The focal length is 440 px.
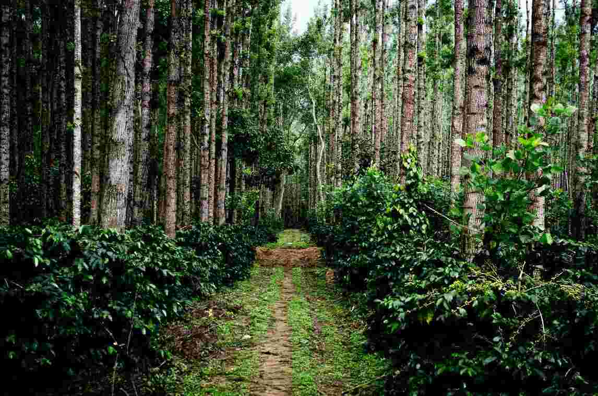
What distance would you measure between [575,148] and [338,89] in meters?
11.6

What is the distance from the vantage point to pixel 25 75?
17438 millimetres

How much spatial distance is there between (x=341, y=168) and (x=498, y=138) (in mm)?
10243

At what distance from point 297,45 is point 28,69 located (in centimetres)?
2025

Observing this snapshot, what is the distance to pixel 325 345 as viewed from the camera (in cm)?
648

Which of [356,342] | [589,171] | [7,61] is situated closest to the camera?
[356,342]

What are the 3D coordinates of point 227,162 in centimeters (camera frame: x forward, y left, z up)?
(1953, 316, 160)

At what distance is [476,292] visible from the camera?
3602 mm

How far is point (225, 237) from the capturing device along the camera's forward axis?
11250mm

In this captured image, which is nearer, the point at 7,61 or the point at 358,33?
the point at 7,61

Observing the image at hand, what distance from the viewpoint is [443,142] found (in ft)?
131

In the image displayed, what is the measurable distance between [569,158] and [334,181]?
1868 cm

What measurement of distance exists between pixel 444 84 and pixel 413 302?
38949 millimetres

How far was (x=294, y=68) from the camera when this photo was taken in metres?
33.2

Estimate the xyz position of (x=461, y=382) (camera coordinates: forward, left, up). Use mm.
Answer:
(3299, -1217, -1383)

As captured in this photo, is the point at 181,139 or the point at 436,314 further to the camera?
the point at 181,139

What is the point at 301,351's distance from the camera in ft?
20.1

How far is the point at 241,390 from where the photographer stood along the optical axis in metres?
4.76

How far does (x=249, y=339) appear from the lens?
6.64 metres

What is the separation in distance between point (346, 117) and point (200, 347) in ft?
92.5

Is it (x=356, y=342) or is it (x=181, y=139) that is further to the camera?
(x=181, y=139)

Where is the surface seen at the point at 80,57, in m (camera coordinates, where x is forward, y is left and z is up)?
(10.05, 4.98, 3.20)

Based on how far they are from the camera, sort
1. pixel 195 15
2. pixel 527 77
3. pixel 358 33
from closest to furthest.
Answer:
pixel 195 15 < pixel 358 33 < pixel 527 77
